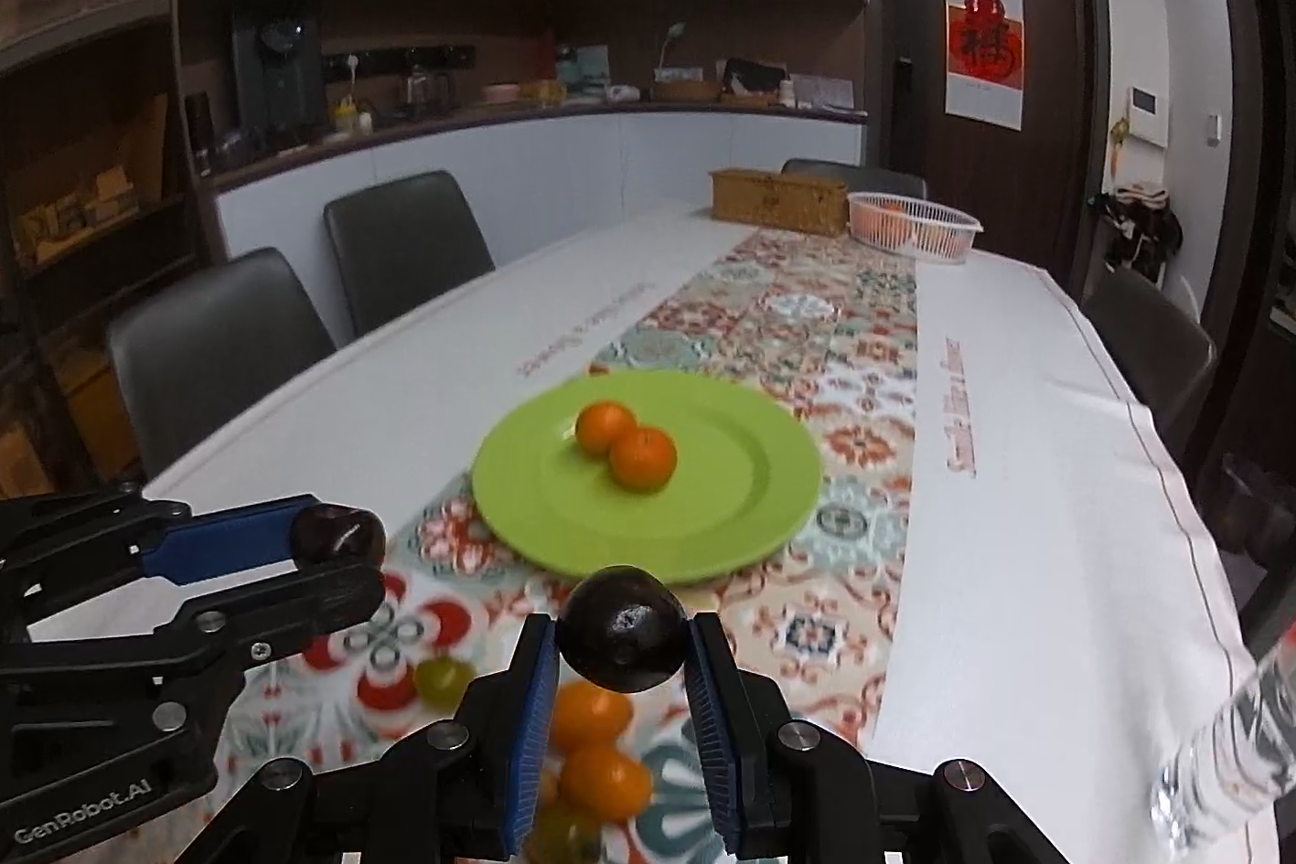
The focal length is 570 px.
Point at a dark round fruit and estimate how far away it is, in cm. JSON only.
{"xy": [620, 629], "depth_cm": 10.9}
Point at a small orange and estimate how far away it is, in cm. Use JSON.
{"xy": [646, 455], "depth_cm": 33.1}
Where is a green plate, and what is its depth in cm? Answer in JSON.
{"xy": [742, 488], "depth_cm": 34.4}
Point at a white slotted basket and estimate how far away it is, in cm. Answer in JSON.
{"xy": [920, 229], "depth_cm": 77.9}
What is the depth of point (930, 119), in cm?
165.7
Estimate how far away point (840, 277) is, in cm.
70.7
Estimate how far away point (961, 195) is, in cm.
177.2
